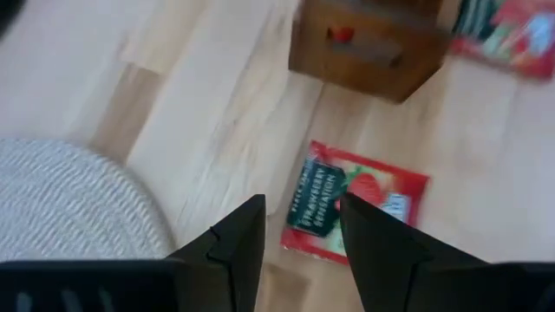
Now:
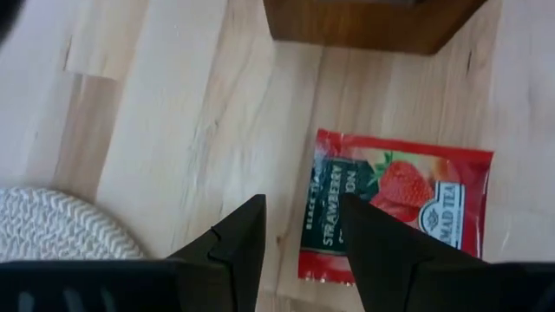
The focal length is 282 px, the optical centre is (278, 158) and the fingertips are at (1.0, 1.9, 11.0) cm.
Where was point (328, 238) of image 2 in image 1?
[307, 220]
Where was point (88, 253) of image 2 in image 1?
[113, 204]
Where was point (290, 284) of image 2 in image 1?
[271, 251]
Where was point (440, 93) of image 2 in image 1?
[400, 130]
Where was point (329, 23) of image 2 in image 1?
[331, 67]
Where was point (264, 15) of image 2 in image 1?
[287, 51]
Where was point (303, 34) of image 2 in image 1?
[312, 70]
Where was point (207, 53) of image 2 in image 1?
[237, 69]
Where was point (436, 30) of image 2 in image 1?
[402, 88]
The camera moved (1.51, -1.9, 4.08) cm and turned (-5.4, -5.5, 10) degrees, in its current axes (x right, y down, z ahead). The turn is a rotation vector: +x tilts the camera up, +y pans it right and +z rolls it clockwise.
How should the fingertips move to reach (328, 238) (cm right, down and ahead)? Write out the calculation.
Same point in image 1: (307, 220)
Lens distortion: small
Corrected for the turn = (307, 220) rotated by (5.4, 5.5, -10) degrees = (342, 185)
Shift in y = 185 - 238 = -53 px
Pixels from centre = 185 - 158 = 27 px
Depth = (focal length * move down - pixels from centre * move ahead) / shift = (282 * (-1.9) - 27 * 4.08) / (-53) = (-535.8 - 110.16) / (-53) = -645.96 / (-53) = 12.2 cm
Right of the camera = (x - centre x) * depth / focal length = (328 - 278) * 12.2 / 282 = 2.2 cm
Down from the camera = (y - centre y) * depth / focal length = (238 - 158) * 12.2 / 282 = 3.5 cm
From the fingertips = (right, down, depth) - fingertips = (2.2, 3.5, 12.2) - (1.0, 1.9, 11.0) = (1.2, 1.6, 1.2) cm
Would the fingertips close on that exact spot? no
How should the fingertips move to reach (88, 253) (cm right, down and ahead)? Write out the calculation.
Same point in image 1: (113, 204)
Lens distortion: small
Corrected for the turn = (113, 204) rotated by (5.4, 5.5, -10) degrees = (157, 199)
Shift in x = 157 - 88 = 69 px
Pixels from centre = 157 - 278 = -121 px
Depth = (focal length * move right - pixels from centre * move ahead) / shift = (282 * 1.51 - (-121) * 4.08) / 69 = (425.82 - (-493.68)) / 69 = 919.5 / 69 = 13.3 cm
Right of the camera = (x - centre x) * depth / focal length = (88 - 278) * 13.3 / 282 = -9.0 cm
Down from the camera = (y - centre y) * depth / focal length = (253 - 158) * 13.3 / 282 = 4.5 cm
From the fingertips = (right, down, depth) - fingertips = (-9.0, 4.5, 13.3) - (1.0, 1.9, 11.0) = (-10.0, 2.6, 2.3) cm
Would the fingertips close on that exact spot? no
